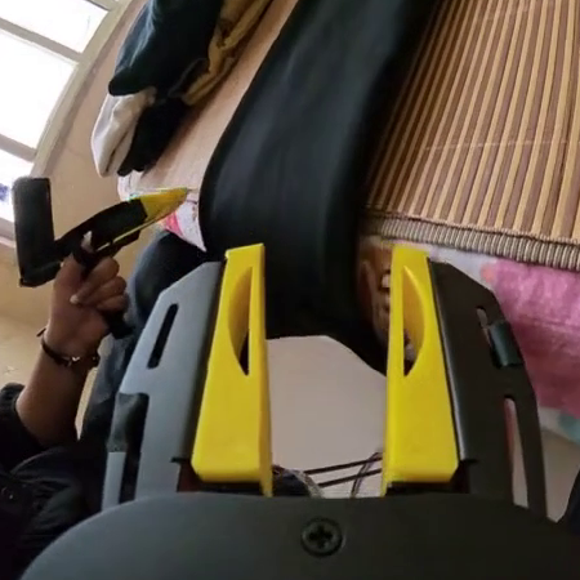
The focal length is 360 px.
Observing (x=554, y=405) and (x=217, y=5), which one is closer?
(x=554, y=405)

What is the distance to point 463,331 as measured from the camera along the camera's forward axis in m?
0.083

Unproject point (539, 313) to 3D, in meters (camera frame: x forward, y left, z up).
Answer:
(0.099, -0.079, -0.009)

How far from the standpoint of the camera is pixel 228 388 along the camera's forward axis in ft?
0.248

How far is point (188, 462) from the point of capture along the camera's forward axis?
65 millimetres

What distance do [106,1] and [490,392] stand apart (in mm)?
1728

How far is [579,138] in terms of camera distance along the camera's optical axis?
9.2 centimetres

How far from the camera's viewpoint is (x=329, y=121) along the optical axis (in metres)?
0.189

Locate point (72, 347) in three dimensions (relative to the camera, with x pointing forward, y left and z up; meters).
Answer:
(0.358, 0.237, -0.065)

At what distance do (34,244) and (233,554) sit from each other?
0.375 m

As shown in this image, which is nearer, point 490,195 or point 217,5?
point 490,195

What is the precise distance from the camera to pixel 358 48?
0.187 metres

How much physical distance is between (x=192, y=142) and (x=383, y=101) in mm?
344

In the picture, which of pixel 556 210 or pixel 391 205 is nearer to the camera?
pixel 556 210

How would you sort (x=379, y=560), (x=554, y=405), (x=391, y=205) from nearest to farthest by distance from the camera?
1. (x=379, y=560)
2. (x=554, y=405)
3. (x=391, y=205)

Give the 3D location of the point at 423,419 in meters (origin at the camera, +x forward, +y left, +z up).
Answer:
(0.067, -0.026, -0.026)

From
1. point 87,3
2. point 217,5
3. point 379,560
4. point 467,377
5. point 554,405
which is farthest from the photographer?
point 87,3

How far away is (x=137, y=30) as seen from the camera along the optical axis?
0.444 m

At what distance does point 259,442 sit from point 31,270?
0.359 metres

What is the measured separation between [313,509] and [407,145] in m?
0.159

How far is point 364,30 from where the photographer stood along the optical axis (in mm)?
189

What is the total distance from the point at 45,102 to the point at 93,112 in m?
0.223

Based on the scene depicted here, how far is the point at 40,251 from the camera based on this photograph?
32.0 cm
